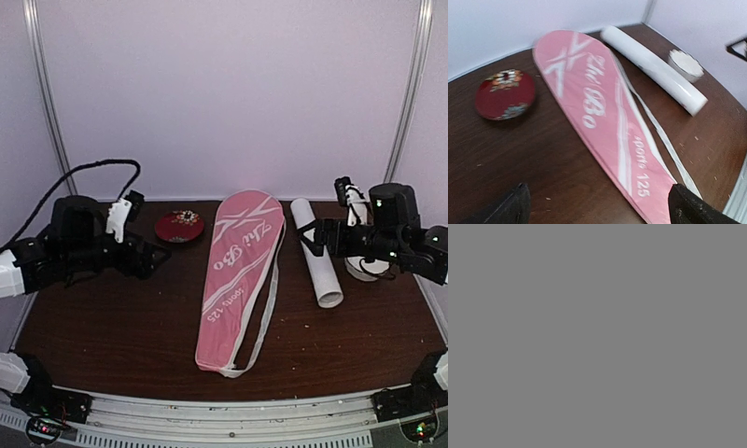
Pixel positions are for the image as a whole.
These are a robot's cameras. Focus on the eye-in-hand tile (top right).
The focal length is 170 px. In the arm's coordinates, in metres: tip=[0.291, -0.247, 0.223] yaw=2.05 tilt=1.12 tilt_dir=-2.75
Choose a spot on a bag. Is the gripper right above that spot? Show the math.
Bag: at (654, 69)
Spot straight below the gripper: (576, 214)
Gap right in the image ≈ 0.188 m
Gap up in the image ≈ 0.364 m
Image right, in the arm's axes = (cos(yaw), sin(yaw)) = (cos(2.05), sin(2.05)) = (-0.461, 0.887)
Image up, in the arm's axes = (-sin(yaw), cos(yaw)) = (-0.887, -0.461)
Move = gap right * image right + gap up * image up = 0.188 * (-0.461, 0.887) + 0.364 * (-0.887, -0.461) = (-0.410, -0.001) m
New position = tip + move = (0.291, -0.247) + (-0.410, -0.001) = (-0.119, -0.248) m
Distance to move = sqrt((-0.410)^2 + (-0.001)^2) = 0.410 m
Lined up (within 0.02 m)? 0.410 >= 0.02, so no
